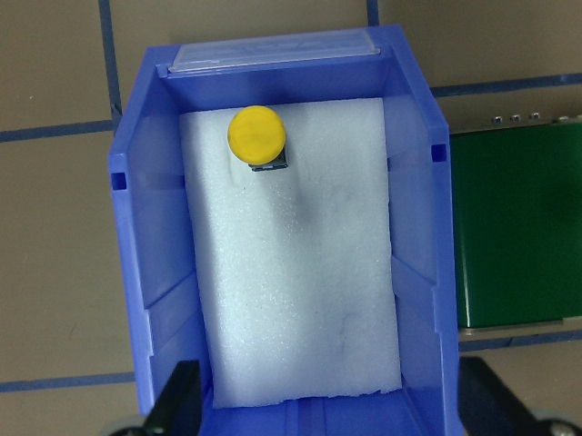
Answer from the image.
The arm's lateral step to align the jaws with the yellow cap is 3.8 cm to the left.
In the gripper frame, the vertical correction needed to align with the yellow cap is 10.2 cm up.
